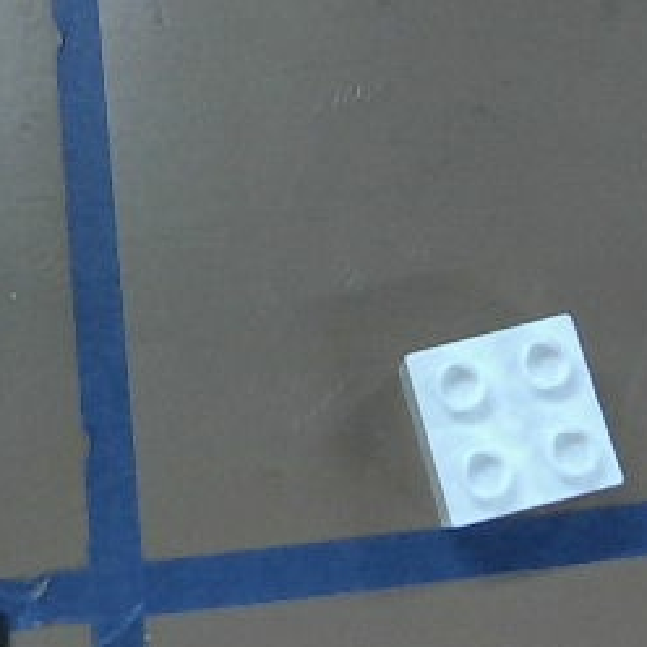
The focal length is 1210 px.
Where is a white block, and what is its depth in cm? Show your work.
Pixel: (512, 429)
Opposite edges: (422, 444), (596, 398)
Size in pixels = sqrt((596 - 422)**2 + (444 - 398)**2) = 180 px
Actual size ~ 3.2 cm
Depth = focal length * actual size / size in pixels = 1210 * 3.2 / 180 = 21.5 cm
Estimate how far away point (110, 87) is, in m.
0.257
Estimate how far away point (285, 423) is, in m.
0.238
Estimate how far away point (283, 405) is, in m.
0.239
